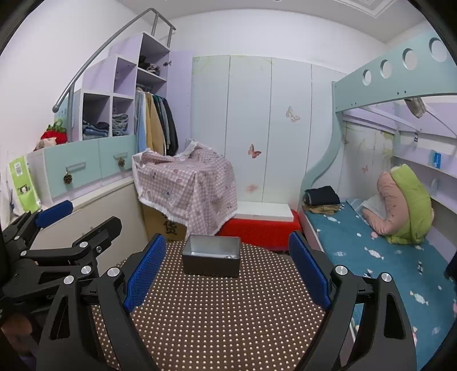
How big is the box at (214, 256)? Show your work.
Real size ≈ 14.3 cm
Endpoints: (181, 254), (241, 258)
Size in the image = sqrt((241 - 181)^2 + (258 - 254)^2) = 60 px
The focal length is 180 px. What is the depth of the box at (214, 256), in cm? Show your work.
Distance = focal length * real size / size in the image = 180 * 14.3 / 60 = 42.9 cm
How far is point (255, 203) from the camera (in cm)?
173.9
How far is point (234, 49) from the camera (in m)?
1.339
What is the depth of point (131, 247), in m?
1.048
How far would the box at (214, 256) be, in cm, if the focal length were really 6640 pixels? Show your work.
Distance = focal length * real size / size in the image = 6640 * 14.3 / 60 = 1582.5 cm
